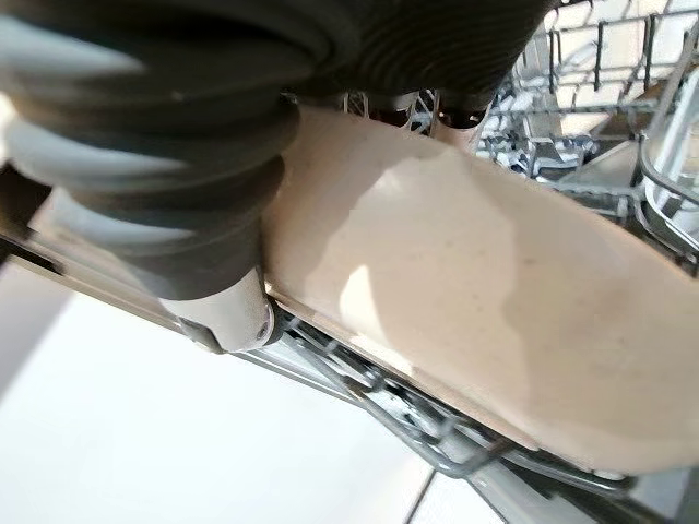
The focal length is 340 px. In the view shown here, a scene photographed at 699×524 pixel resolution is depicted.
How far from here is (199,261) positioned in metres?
0.072

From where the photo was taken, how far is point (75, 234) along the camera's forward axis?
0.062 m

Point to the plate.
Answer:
(492, 294)

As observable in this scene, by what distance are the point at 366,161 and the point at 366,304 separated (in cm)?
3.5

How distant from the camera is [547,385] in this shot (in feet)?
0.251

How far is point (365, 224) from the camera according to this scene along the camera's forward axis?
8.5 centimetres

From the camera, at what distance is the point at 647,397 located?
7.2 centimetres

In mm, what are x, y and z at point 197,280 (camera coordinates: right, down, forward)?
(-30, 0, 77)

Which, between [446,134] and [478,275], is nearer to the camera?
[478,275]

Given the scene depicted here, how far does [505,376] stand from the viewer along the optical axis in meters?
0.078

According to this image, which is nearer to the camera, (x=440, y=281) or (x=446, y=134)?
(x=440, y=281)

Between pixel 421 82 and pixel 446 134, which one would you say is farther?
pixel 446 134

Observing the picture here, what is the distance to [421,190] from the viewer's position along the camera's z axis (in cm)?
7.9

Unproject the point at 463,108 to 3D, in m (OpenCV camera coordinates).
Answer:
(0.043, -0.056, 0.114)

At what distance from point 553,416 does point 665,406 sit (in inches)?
0.85

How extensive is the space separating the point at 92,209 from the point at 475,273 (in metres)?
0.076

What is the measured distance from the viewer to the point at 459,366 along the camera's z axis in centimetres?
8.1

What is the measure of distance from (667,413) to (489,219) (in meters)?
0.054
